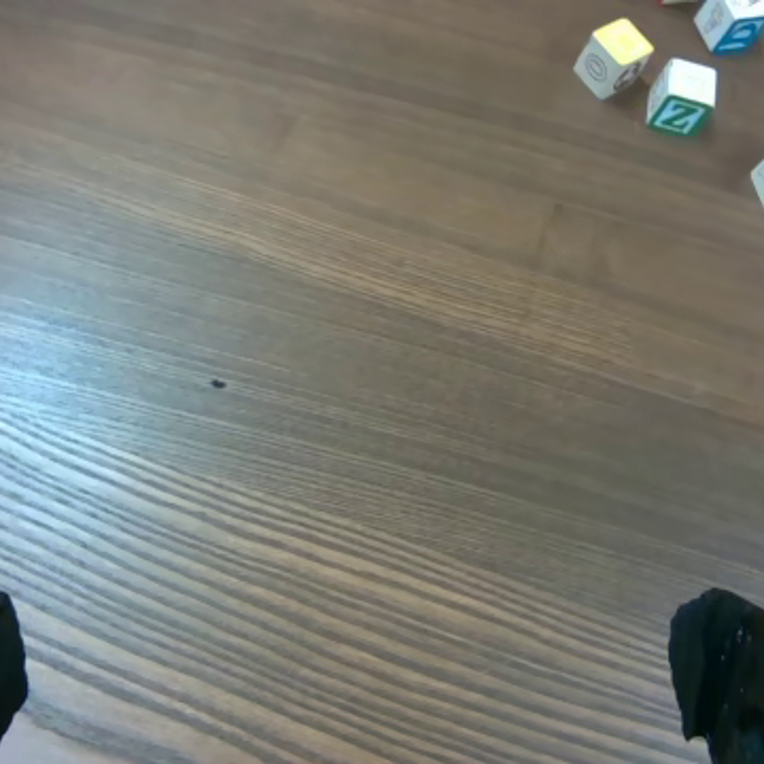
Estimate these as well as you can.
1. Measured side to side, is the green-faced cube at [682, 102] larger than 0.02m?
yes
